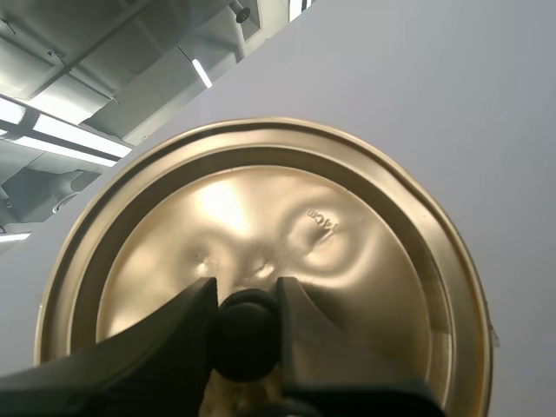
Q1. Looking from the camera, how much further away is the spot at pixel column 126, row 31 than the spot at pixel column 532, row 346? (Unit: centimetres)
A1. 114.9 cm.

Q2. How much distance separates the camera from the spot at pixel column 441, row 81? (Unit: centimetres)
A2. 30.5 cm.

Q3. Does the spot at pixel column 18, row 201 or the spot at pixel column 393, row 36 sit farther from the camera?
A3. The spot at pixel column 18, row 201.

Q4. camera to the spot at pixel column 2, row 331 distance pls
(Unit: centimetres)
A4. 27.5 cm.

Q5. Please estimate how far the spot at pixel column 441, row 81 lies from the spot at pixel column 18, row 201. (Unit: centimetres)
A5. 189.0 cm.

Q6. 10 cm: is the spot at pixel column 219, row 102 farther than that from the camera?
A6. Yes.

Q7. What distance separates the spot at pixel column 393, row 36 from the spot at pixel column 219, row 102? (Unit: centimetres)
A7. 17.2 cm.

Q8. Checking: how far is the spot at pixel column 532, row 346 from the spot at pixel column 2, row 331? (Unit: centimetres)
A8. 43.6 cm.

